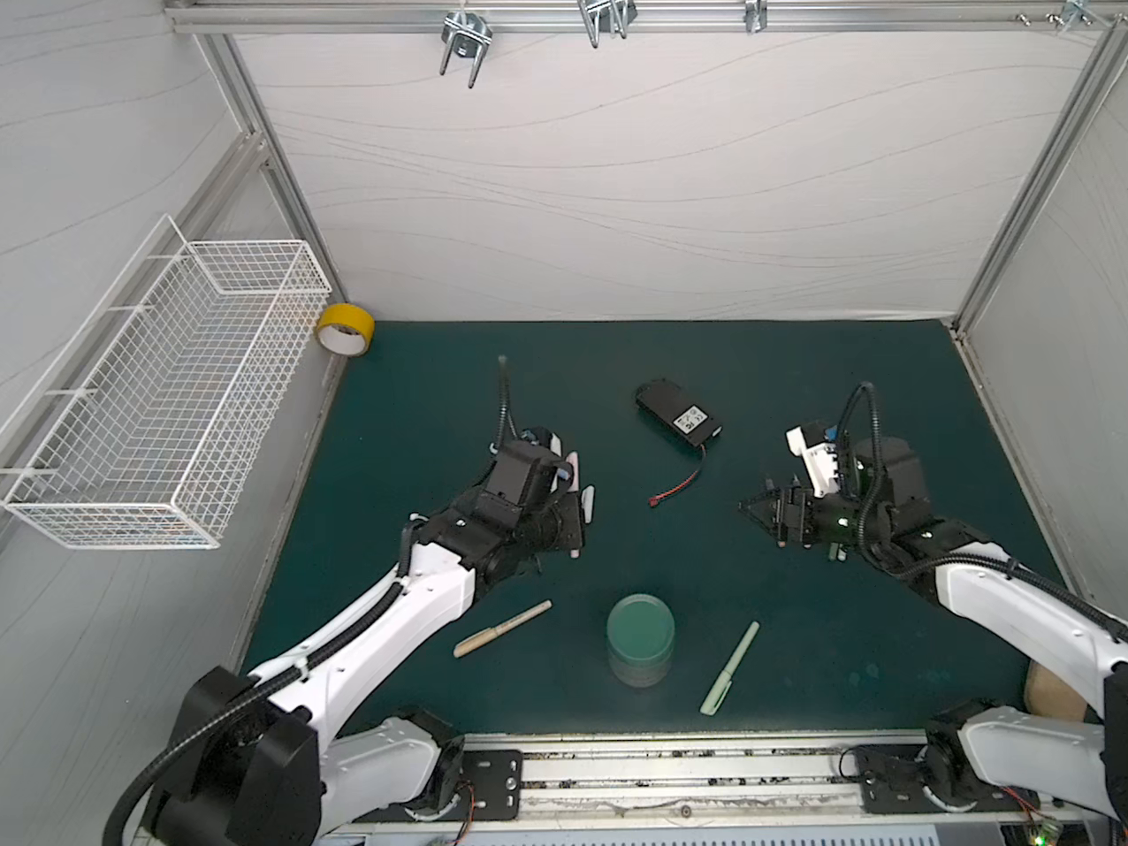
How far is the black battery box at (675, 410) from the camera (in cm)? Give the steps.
Physical size ≈ 15.9 cm
Edges: (641, 380), (709, 439)
Size in the image = √((709 − 641)² + (439 − 380)²) = 90 px
Focal length ≈ 650 px
Distance = focal length × physical size ÷ size in the image = 650 × 15.9 ÷ 90 = 114.8 cm
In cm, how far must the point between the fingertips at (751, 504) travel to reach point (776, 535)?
8.8
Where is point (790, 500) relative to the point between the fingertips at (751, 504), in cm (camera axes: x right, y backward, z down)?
3.1, 8.2, -2.0
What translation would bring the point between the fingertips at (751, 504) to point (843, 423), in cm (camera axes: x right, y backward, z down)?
9.0, 9.5, -11.3
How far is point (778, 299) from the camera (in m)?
1.237
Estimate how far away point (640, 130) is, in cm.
96.1
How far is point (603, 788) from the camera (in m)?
0.761
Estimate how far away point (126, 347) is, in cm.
67.9
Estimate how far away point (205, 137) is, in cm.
86.1
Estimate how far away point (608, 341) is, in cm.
119.1
